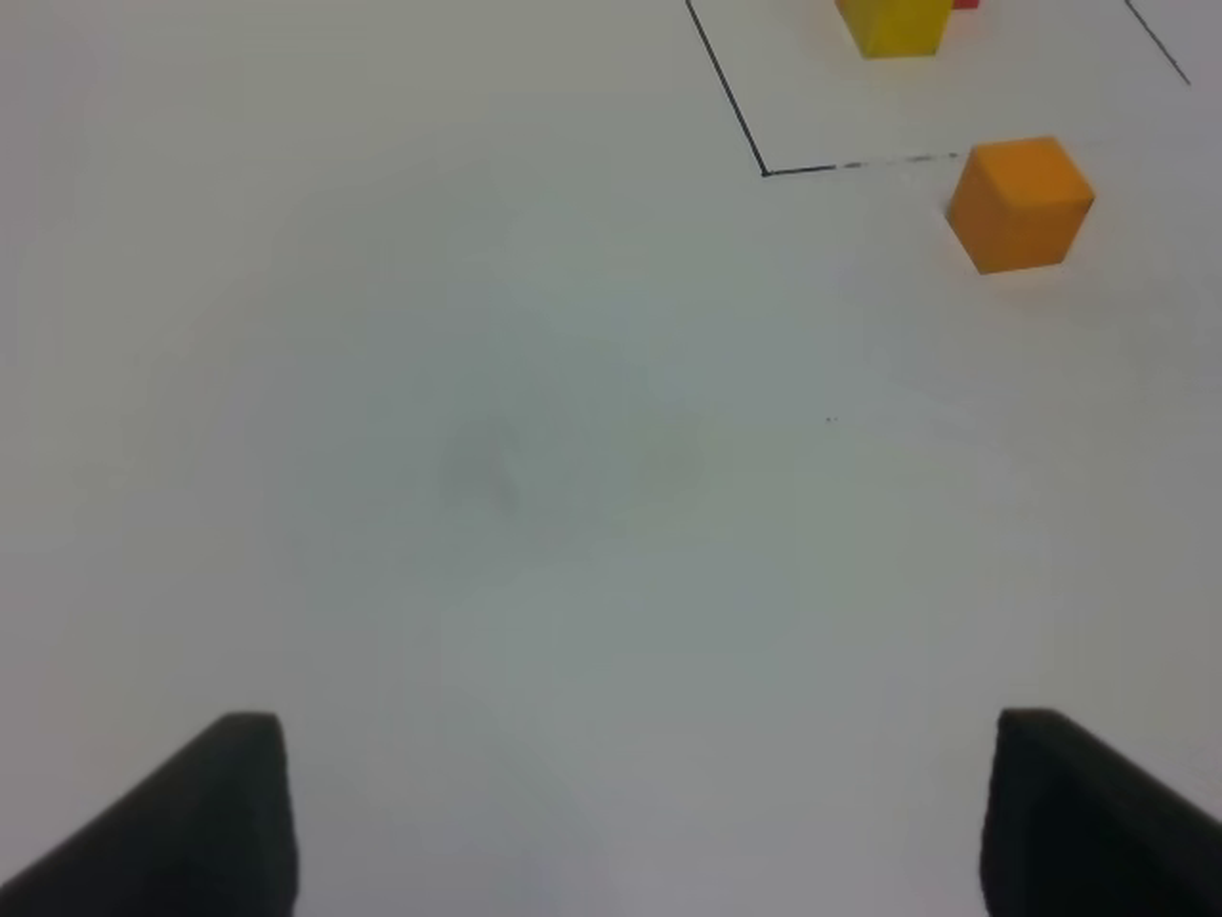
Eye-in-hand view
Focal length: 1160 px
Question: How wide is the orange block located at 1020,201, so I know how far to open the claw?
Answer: 2.4 inches

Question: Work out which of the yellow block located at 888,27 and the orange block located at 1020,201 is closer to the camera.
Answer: the orange block

